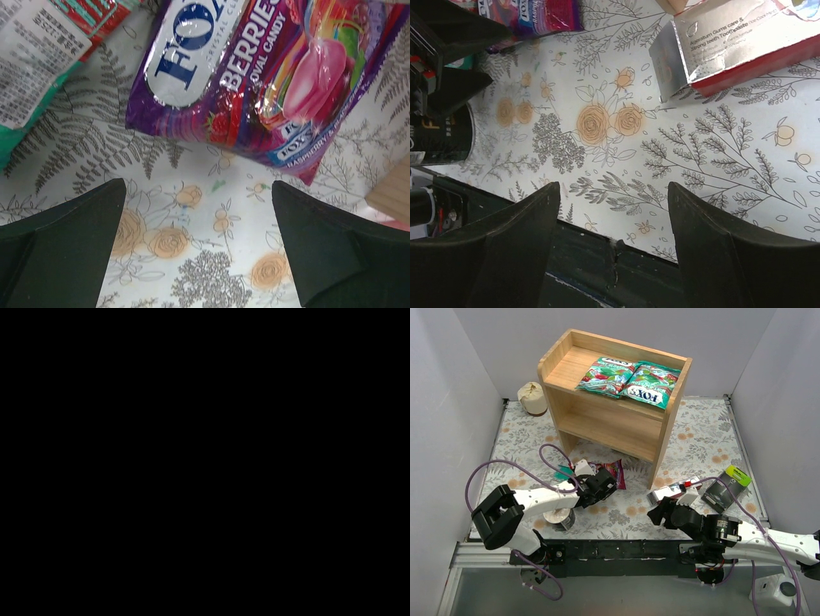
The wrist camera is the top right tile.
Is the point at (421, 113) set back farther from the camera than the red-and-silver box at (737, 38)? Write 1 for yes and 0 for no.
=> 1
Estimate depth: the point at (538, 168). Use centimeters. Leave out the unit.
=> 29.8
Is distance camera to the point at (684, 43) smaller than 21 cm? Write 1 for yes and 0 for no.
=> 1
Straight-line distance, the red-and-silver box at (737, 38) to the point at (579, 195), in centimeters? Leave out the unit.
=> 19.6
